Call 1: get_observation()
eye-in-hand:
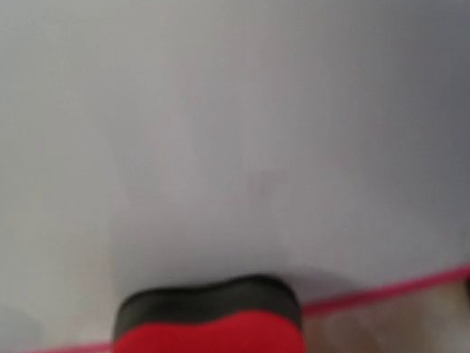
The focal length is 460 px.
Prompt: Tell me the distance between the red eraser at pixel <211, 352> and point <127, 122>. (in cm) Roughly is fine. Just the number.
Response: 4

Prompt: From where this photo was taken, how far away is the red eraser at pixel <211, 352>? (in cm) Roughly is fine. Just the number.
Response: 8

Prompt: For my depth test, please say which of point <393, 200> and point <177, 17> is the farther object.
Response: point <393, 200>

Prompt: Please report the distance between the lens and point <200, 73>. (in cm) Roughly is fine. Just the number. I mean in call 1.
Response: 7

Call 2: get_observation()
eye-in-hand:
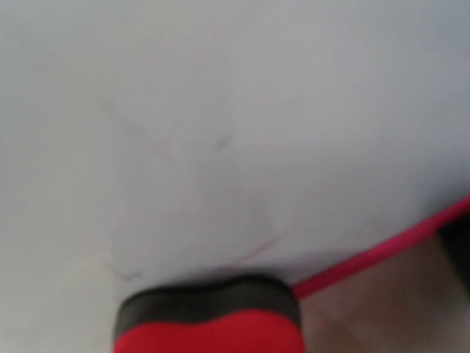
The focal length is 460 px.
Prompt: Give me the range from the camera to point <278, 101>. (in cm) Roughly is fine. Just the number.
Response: 8

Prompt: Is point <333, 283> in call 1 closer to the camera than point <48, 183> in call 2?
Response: no

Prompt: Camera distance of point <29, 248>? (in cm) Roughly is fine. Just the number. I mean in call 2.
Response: 9

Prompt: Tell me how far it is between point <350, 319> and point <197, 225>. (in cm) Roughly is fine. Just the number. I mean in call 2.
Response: 5

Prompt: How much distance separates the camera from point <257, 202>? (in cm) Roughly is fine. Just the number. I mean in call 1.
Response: 9

